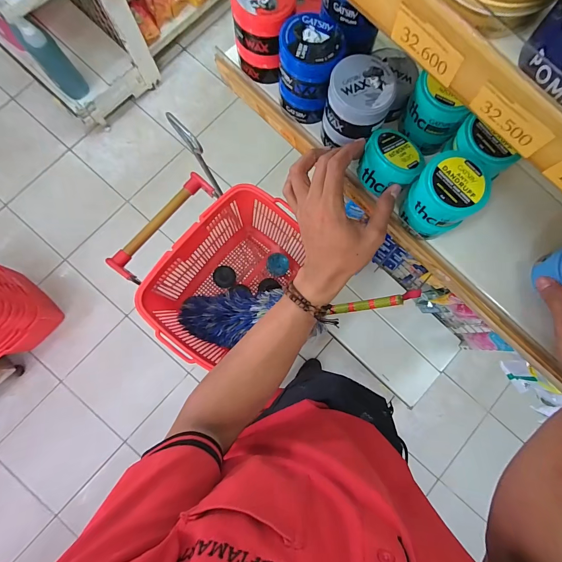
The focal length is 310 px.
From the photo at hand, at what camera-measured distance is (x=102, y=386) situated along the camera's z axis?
5.313ft

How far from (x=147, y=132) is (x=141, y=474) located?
5.966 ft

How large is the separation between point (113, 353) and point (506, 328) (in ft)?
5.66

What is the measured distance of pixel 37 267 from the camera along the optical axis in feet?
5.52

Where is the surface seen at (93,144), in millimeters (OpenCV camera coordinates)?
(-981, -709, 1805)

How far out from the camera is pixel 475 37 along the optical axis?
0.17 m

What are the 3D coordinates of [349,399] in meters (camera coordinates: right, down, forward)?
(0.118, 0.201, 0.497)

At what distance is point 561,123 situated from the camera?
164mm

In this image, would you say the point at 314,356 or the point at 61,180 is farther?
the point at 61,180

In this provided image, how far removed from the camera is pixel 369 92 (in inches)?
12.85

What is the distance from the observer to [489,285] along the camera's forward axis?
356mm

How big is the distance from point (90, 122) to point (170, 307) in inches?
54.02

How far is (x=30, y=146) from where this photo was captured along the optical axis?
178.7 centimetres

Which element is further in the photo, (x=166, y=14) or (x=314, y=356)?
(x=166, y=14)

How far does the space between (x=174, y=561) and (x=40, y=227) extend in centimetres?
195.2

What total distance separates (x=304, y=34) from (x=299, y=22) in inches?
0.62

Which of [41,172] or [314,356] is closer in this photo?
[314,356]

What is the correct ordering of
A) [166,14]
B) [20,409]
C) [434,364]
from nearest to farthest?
1. [434,364]
2. [20,409]
3. [166,14]

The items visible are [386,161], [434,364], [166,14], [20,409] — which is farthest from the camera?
[166,14]

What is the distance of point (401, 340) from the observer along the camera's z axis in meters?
1.36

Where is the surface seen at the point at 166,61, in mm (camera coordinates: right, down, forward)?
(-608, -1182, 1856)

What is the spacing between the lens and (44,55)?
1467mm

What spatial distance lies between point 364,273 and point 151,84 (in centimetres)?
154.7
